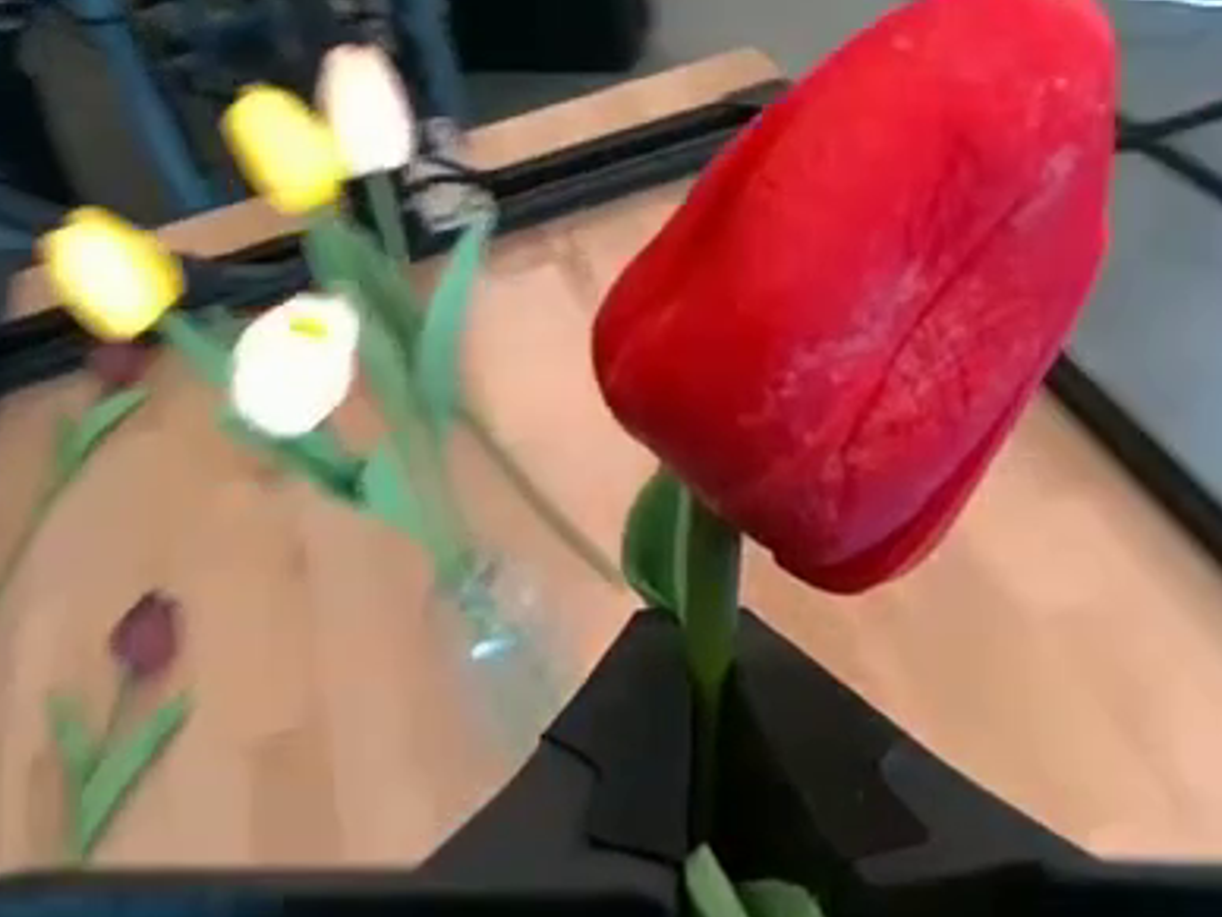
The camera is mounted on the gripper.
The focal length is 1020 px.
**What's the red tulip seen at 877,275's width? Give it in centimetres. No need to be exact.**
about 3 centimetres

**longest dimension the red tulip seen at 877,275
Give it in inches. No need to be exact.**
about 2 inches

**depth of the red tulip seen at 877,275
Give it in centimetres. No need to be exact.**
about 8 centimetres

